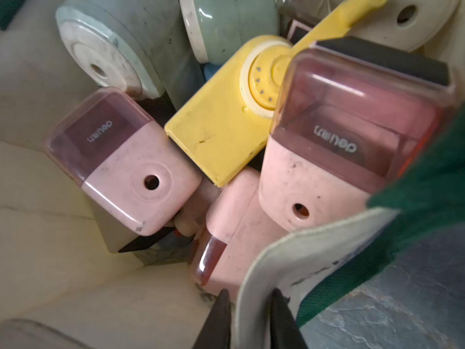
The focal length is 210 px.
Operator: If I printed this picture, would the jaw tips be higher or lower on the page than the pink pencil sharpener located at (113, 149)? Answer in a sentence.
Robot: The jaw tips are lower in the picture.
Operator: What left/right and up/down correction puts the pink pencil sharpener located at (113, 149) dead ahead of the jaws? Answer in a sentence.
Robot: To line the gripper up with the pink pencil sharpener located at (113, 149), it should move 7.6 centimeters to the left and 5.1 centimeters up.
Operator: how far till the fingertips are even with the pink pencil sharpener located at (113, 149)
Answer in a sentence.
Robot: Along where the gripper points, the separation between its tips and the pink pencil sharpener located at (113, 149) is 5.0 centimeters.
